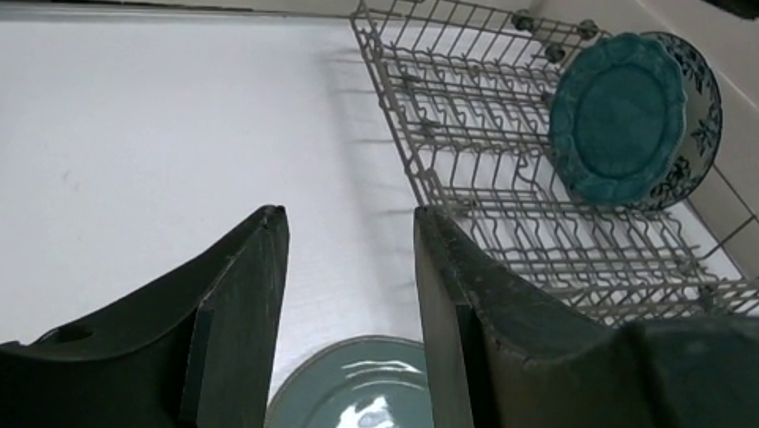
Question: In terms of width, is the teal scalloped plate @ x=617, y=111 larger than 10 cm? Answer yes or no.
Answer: Yes

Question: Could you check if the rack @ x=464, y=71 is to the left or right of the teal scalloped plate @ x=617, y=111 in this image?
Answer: Left

